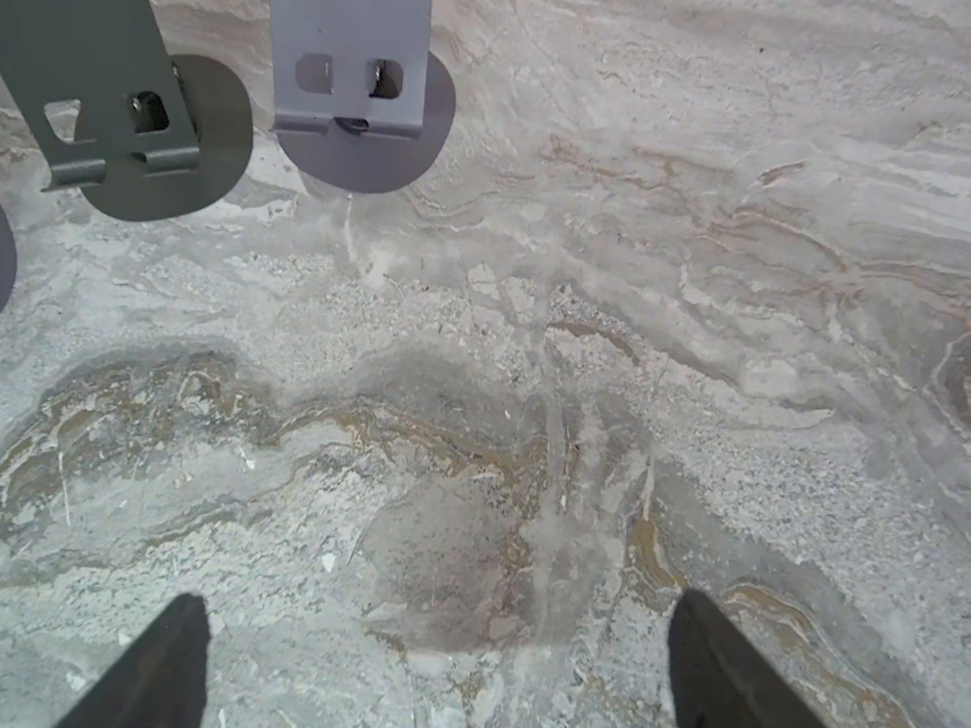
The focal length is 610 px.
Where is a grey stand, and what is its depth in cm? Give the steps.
Location: (365, 100)
Edges: (271, 33), (429, 27)
Apparent size = sqrt((429 - 271)^2 + (33 - 27)^2) = 158 px
True size ≈ 5.9 cm
Distance from the camera = focal length * true size / apparent size = 610 * 5.9 / 158 = 22.8 cm
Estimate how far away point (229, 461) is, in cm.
24.2
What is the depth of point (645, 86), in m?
0.301
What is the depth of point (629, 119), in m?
0.294
